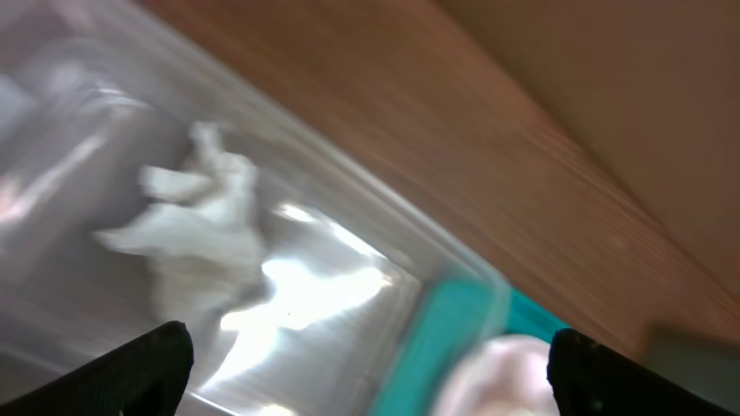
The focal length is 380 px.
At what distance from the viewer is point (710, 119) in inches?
12.53

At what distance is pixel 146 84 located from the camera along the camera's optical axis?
0.27 metres

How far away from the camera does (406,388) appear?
0.33 metres

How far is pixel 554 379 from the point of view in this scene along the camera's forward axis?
0.09 m

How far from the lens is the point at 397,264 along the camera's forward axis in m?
0.34

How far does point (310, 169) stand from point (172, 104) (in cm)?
11.3

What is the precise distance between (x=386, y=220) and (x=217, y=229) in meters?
0.15

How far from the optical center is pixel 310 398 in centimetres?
29.7

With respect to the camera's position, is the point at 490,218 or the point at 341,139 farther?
the point at 490,218

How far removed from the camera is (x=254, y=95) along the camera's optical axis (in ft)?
1.00

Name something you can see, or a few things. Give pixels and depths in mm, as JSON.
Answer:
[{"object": "napkin ball", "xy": [198, 232], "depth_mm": 242}]

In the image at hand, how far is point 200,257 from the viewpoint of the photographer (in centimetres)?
24.4

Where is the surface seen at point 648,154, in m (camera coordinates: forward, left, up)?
(0.383, -0.284, 0.056)

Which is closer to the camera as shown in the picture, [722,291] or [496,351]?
[496,351]

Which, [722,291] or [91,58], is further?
[722,291]

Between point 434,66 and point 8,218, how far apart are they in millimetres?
356

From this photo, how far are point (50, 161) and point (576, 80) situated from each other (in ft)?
1.41

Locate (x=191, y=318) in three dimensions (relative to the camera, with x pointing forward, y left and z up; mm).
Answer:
(263, 127, -77)
